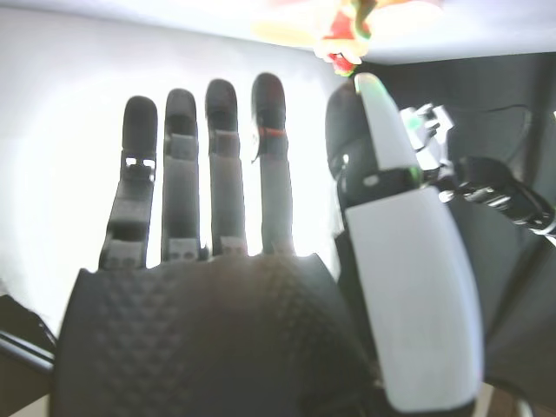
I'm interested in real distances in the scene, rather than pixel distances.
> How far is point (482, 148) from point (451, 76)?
197 millimetres
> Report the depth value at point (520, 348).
750 millimetres
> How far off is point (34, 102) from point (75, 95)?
38 millimetres
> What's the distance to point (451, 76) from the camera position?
668 millimetres
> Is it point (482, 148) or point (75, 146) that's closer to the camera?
Point (75, 146)
